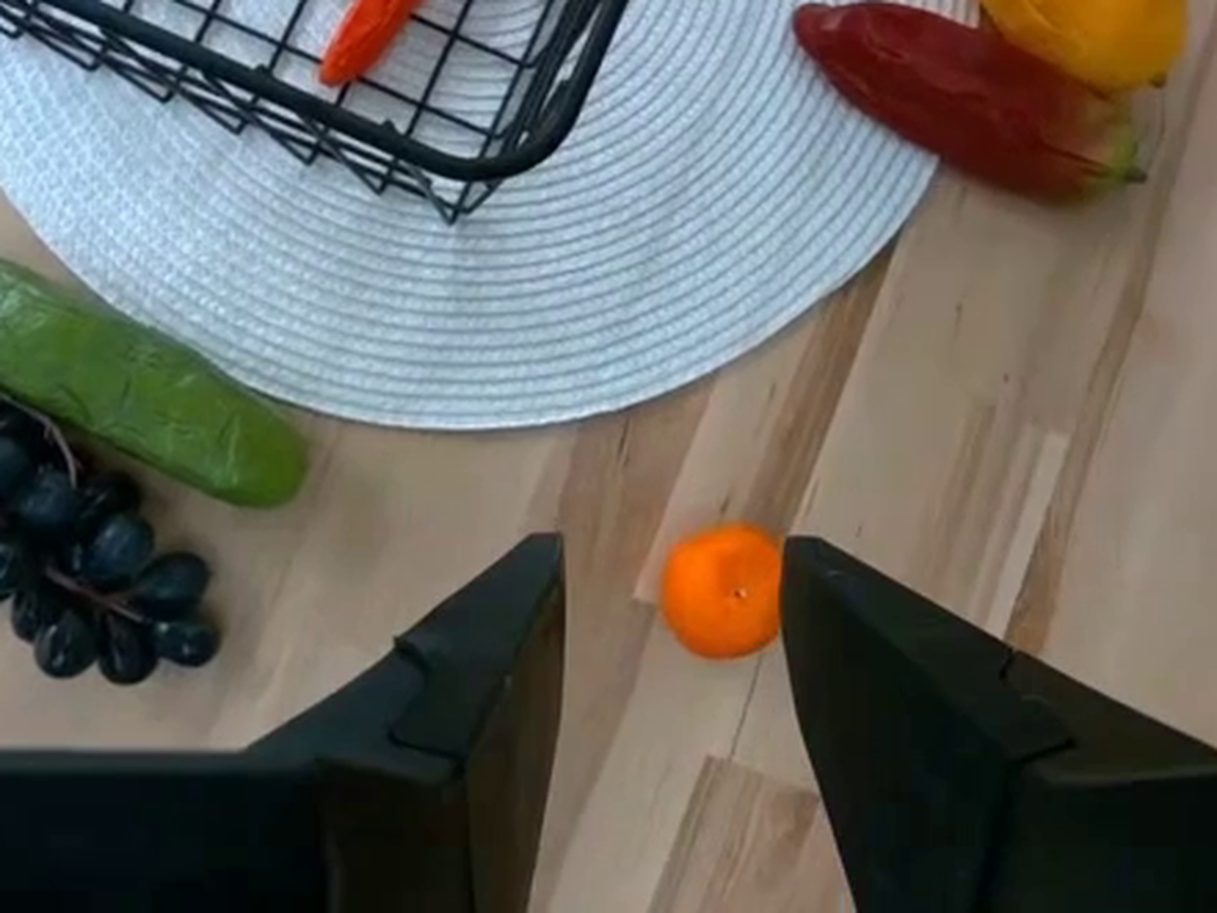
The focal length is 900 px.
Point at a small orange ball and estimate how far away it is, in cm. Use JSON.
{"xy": [724, 591], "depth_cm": 27.6}
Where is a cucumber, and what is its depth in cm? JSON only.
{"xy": [34, 359], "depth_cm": 25.3}
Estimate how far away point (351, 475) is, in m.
0.294
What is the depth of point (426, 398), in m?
0.297
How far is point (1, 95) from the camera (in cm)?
28.8
